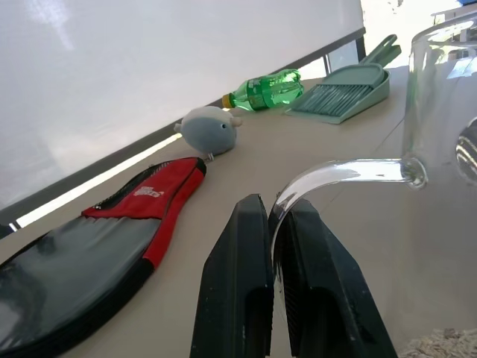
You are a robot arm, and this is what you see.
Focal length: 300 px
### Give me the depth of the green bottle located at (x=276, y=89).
Estimated at 55.7 cm.

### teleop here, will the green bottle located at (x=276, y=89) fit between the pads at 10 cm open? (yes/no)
Yes

